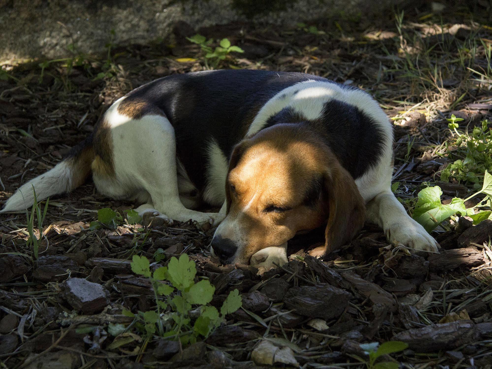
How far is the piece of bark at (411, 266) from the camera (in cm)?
276.6
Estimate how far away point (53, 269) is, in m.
2.760
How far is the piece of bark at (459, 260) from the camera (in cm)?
282.4
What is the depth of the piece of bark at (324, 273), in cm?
264.3
